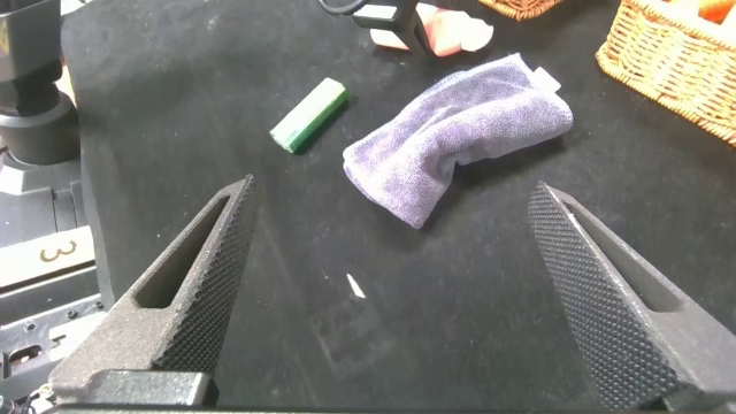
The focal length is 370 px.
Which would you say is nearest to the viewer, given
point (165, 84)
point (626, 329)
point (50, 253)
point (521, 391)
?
point (626, 329)

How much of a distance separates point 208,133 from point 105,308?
19.4 cm

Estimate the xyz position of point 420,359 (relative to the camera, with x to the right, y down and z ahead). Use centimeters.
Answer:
(3.6, 9.9, 24.7)

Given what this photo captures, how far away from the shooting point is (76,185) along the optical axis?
471 mm

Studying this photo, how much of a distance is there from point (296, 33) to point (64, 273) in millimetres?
372

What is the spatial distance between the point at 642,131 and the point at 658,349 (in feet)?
0.925

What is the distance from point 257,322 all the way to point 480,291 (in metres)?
0.169

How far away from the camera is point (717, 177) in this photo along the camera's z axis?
25.3cm

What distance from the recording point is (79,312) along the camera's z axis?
0.395 meters

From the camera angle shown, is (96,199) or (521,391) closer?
(521,391)

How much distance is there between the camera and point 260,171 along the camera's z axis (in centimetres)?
35.7

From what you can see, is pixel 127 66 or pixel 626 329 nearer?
pixel 626 329

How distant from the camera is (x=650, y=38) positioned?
0.268m

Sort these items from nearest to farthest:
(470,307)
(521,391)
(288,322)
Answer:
(521,391), (470,307), (288,322)

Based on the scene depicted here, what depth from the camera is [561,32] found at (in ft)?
1.133

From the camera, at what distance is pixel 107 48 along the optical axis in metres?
0.536

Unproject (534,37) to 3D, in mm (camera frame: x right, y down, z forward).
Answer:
(160, -164, 351)

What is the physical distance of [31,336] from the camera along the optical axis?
378 millimetres

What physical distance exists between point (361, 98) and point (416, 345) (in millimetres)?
238

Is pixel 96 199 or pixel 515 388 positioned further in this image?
pixel 96 199

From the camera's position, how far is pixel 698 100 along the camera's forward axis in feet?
0.865

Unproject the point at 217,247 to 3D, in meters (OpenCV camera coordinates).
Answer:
(-0.038, 0.009, 0.095)

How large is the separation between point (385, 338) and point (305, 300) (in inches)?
2.72
